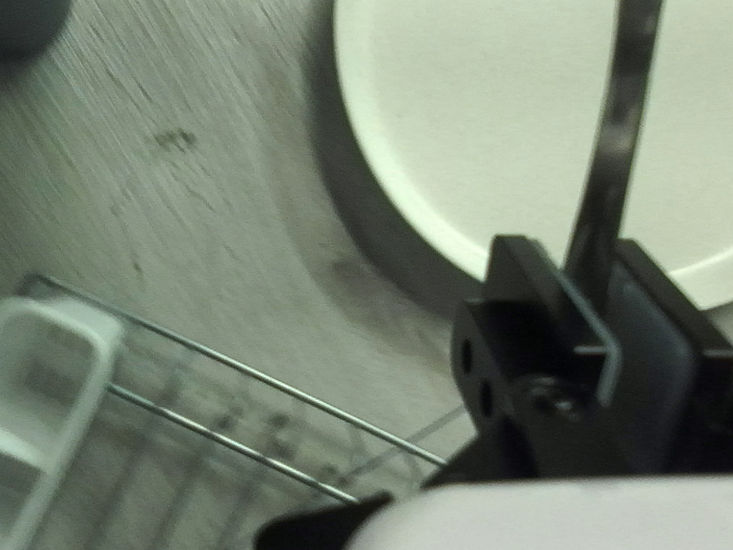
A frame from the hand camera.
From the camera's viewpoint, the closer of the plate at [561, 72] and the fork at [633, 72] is the fork.
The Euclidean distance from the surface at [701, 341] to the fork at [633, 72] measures 2.8 inches.
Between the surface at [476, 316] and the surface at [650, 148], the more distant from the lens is the surface at [650, 148].
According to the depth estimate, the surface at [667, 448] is 5.2 inches from the camera.
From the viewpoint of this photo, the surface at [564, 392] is 4.8 inches away.
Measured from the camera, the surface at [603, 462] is 4.3 inches away.
